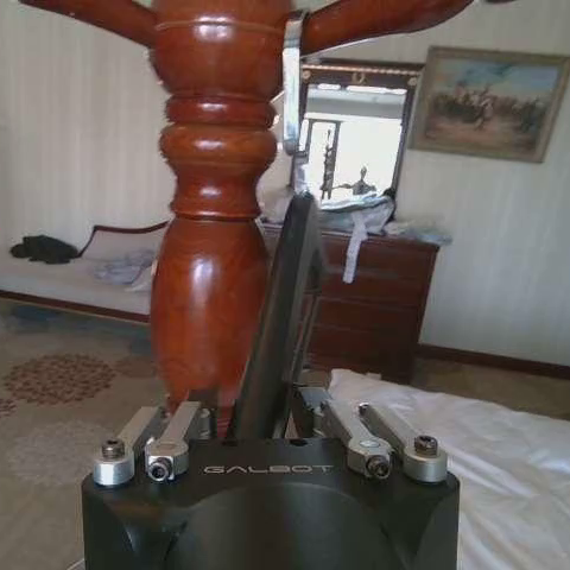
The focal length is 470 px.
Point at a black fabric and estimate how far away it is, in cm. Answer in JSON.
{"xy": [35, 248], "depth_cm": 344.1}
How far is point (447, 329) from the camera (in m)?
3.26
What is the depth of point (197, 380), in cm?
28.8
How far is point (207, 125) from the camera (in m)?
0.26
